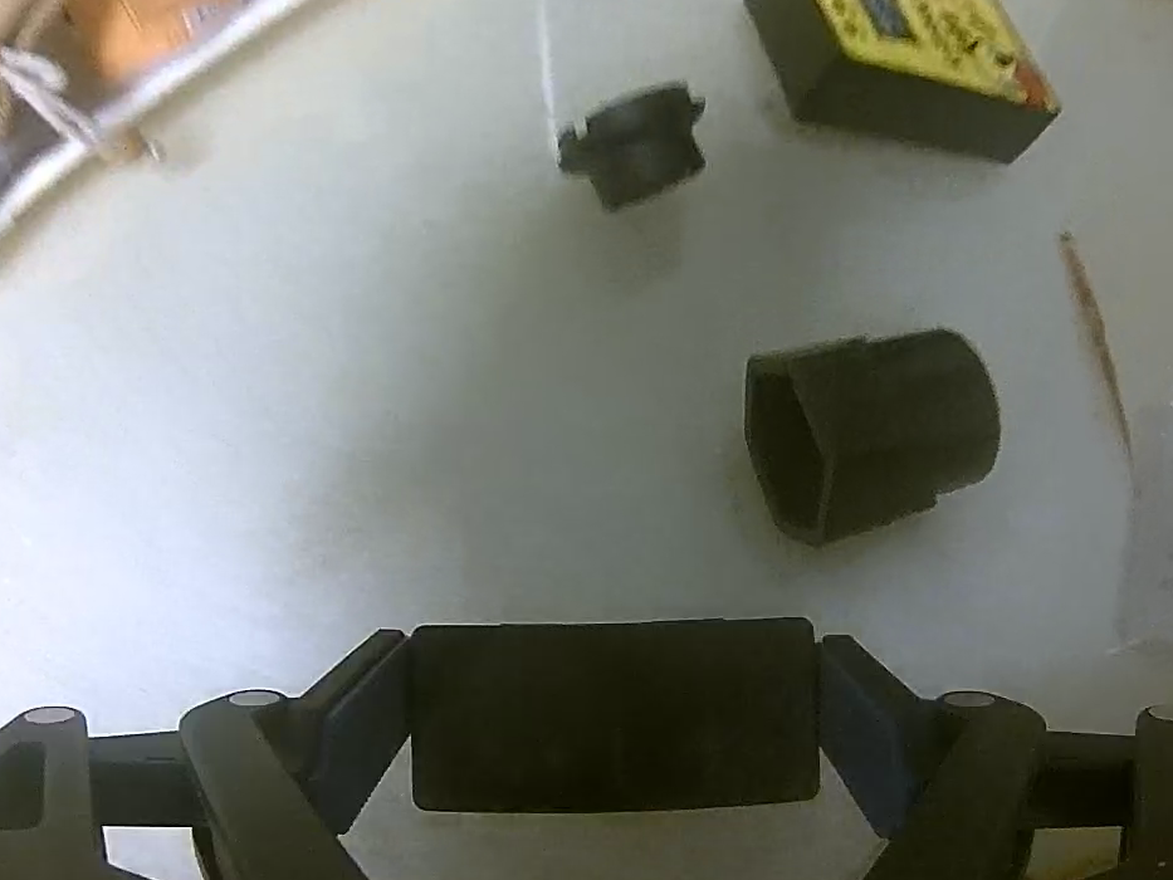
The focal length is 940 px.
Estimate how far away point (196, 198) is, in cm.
24.8
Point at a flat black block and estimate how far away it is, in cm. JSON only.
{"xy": [609, 712], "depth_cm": 13.0}
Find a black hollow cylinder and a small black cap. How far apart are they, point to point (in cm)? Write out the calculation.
Black hollow cylinder: pixel (869, 431), depth ≈ 18.5 cm
Small black cap: pixel (635, 146), depth ≈ 22.4 cm
Difference across the image ≈ 8.5 cm
Depth difference = 22.4 − 18.5 = 3.9 cm
Distance = √(difference across the image² + depth difference²) = √(8.5² + 3.9²) = 9.4 cm
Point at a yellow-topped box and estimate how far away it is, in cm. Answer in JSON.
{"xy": [899, 39], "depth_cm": 22.7}
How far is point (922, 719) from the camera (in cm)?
10.2
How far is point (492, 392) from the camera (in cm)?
22.9
